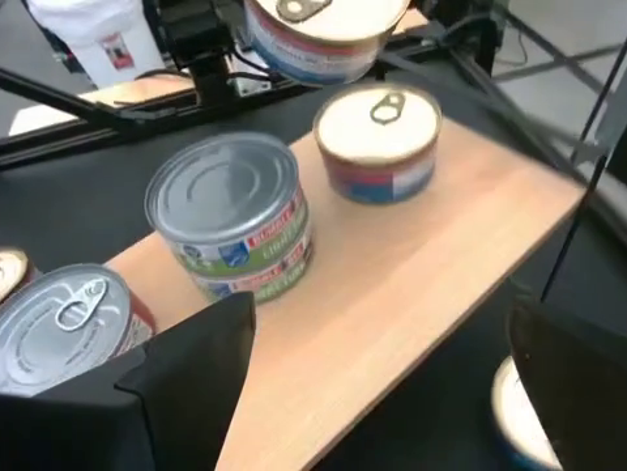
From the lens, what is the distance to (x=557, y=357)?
81 mm

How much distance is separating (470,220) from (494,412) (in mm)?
141

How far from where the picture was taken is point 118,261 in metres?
0.298

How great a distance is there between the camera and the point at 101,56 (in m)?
2.147

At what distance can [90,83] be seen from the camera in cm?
242.0

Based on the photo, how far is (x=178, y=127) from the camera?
25.57 inches

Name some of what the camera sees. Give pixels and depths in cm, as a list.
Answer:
- green-labelled can (233, 216): 21.6 cm
- red-labelled can (58, 329): 23.6 cm

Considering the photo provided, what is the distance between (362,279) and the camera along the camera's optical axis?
254mm

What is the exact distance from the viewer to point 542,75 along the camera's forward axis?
1.973 m

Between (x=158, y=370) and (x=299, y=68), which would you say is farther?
(x=299, y=68)

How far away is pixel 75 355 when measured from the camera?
0.222 meters

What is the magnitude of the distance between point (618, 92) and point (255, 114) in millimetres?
1321

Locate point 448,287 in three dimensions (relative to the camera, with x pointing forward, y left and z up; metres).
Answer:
(0.240, -0.079, -0.030)

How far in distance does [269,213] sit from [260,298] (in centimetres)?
6.2

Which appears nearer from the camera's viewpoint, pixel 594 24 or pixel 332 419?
pixel 332 419

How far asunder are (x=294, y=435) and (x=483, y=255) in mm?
147

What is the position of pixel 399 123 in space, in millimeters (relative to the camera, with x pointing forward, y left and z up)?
(276, -57, 74)

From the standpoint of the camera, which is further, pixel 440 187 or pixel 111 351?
pixel 440 187
